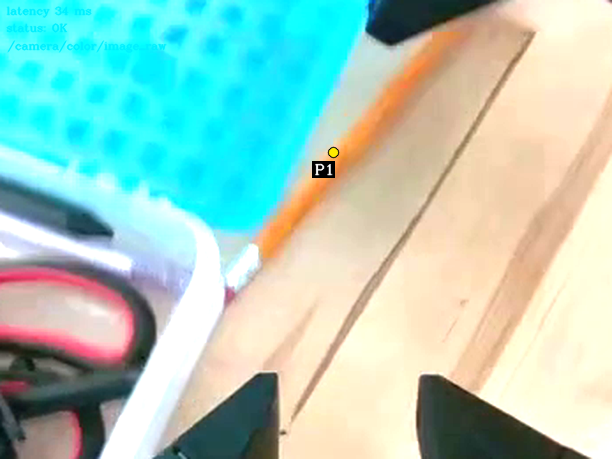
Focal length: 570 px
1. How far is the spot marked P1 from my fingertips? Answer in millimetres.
126
